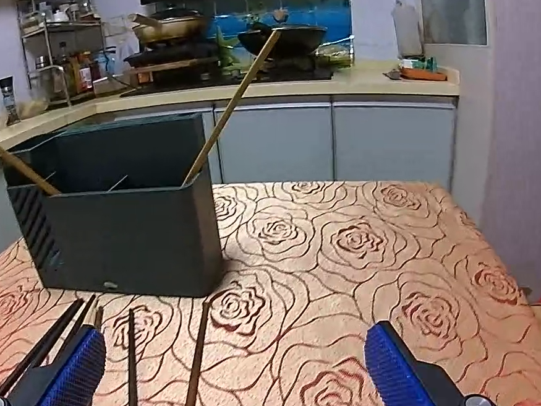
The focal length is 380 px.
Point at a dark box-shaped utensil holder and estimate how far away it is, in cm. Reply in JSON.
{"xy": [123, 227], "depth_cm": 33.7}
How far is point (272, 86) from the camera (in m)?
1.064
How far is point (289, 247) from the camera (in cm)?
42.7
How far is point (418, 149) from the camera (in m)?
1.039
